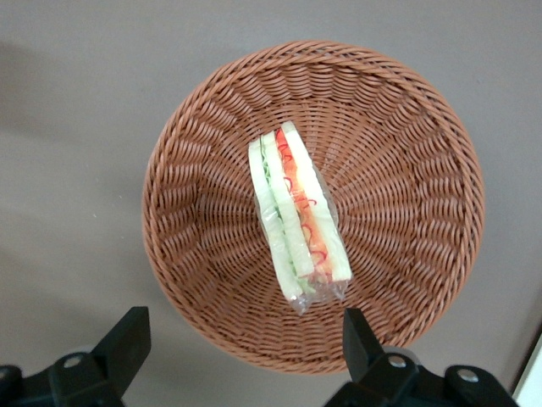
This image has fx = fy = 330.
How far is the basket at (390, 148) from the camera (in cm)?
27.9
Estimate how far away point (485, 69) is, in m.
0.30
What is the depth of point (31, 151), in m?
0.33
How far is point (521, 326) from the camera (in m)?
0.35
